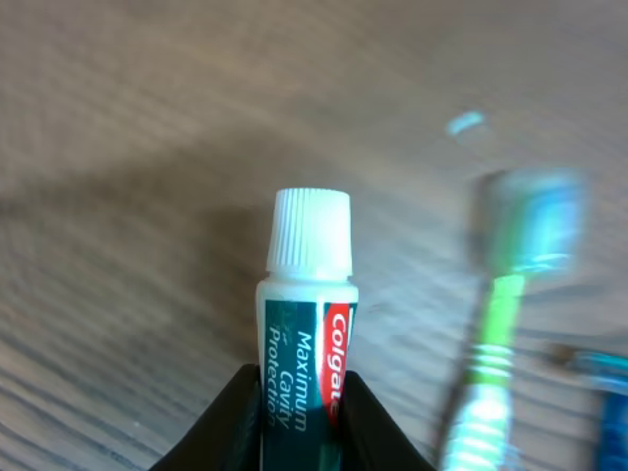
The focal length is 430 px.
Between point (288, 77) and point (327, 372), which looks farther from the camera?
point (288, 77)

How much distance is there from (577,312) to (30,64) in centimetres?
21.3

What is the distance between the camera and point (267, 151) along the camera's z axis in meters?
0.15

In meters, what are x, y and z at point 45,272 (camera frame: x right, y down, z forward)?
(-0.090, 0.013, 0.138)

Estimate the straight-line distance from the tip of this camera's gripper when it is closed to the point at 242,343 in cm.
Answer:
5.1

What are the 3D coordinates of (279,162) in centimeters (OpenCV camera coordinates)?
(-1.2, -2.6, 15.0)

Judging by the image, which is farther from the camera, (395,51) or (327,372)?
(395,51)

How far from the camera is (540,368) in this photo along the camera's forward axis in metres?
0.15

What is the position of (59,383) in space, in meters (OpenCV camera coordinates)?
(-0.083, 0.049, 0.135)

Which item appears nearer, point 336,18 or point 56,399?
point 56,399

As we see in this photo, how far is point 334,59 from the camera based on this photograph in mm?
156

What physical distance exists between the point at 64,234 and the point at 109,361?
0.04 metres

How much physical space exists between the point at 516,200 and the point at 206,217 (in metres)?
0.11

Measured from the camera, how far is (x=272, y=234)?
91 mm

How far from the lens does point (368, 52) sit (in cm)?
15.7

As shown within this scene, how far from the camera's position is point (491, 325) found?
0.15m

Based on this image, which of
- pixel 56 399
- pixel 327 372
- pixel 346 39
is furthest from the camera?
pixel 346 39

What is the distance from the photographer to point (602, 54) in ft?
0.55

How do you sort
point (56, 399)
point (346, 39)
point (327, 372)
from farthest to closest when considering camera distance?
point (346, 39) → point (56, 399) → point (327, 372)

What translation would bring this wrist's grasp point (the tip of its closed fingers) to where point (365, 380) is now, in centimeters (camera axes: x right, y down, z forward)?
(2.2, 1.5, 5.0)

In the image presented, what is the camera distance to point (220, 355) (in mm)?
141

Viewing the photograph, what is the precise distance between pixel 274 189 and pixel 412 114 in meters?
0.06

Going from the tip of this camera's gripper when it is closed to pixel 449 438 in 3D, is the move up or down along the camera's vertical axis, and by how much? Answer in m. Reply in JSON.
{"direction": "down", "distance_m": 0.031}

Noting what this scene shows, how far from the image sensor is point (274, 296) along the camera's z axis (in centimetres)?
8.4

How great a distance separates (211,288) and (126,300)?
0.03 metres

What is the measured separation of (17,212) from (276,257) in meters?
0.11

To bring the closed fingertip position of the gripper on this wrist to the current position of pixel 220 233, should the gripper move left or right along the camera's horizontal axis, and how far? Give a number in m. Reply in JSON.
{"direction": "left", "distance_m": 0.027}
